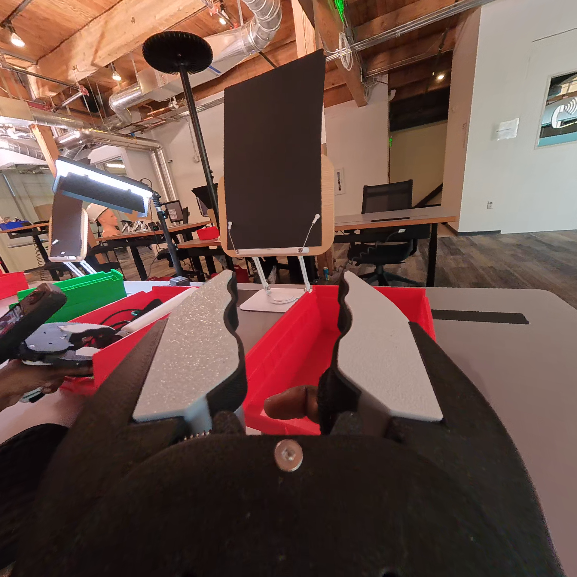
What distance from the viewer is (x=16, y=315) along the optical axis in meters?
0.311

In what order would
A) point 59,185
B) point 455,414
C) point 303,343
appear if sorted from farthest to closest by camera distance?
point 59,185, point 303,343, point 455,414

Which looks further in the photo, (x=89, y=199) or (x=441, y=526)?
(x=89, y=199)

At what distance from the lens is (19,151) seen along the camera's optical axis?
15.141 ft

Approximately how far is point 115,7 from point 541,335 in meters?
4.949

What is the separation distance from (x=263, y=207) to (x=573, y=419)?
0.646m

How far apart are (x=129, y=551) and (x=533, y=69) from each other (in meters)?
5.254

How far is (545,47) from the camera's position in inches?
118.26

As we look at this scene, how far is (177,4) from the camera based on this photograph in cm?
264.7

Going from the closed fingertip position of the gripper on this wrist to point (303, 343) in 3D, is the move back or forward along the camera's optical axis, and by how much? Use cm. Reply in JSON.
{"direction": "forward", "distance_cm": 30.2}

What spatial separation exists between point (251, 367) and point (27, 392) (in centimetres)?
31.5

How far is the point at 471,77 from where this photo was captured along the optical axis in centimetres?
344.1

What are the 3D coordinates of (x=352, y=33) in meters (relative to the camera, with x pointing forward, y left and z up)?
(3.699, -0.985, 3.892)

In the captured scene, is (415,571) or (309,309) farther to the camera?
(309,309)

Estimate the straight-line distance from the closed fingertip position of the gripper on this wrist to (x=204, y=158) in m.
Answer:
1.857

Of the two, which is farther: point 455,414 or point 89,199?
point 89,199

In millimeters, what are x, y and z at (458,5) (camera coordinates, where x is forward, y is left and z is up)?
(2954, -2074, 3456)

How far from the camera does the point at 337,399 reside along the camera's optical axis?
75 millimetres

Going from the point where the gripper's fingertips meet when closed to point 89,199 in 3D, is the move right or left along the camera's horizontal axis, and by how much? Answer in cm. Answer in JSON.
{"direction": "left", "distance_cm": 65.9}

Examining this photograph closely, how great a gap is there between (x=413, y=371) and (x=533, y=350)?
0.490m

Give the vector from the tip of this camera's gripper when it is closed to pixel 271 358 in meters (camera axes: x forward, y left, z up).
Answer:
(0.208, 0.024, -0.110)

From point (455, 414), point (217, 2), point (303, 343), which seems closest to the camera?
point (455, 414)

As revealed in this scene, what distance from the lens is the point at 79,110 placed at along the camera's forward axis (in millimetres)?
4455

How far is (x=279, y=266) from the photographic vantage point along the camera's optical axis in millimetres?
3003

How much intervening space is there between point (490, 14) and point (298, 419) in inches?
206.07

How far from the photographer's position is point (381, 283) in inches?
90.67

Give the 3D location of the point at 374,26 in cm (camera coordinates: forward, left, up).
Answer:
(390.9, -138.6, 423.0)
